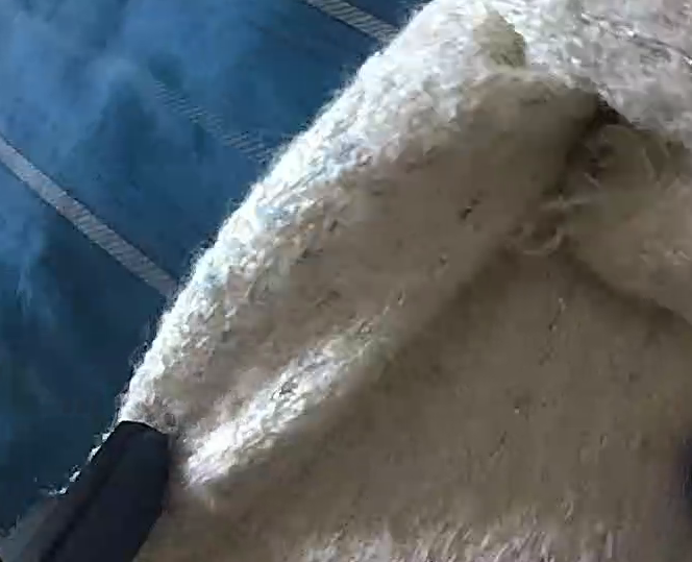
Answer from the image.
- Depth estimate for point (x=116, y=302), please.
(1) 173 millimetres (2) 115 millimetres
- (2) 115 millimetres
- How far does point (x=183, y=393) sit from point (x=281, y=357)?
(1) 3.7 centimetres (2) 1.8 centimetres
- (2) 1.8 centimetres
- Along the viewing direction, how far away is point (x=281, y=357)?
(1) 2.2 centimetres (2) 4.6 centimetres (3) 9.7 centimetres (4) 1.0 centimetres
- (3) 9.7 centimetres
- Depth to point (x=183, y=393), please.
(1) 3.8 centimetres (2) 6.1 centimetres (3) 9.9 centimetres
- (3) 9.9 centimetres
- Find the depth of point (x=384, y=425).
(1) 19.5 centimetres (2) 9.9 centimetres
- (2) 9.9 centimetres
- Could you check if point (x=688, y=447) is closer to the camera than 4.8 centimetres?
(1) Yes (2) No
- (2) No
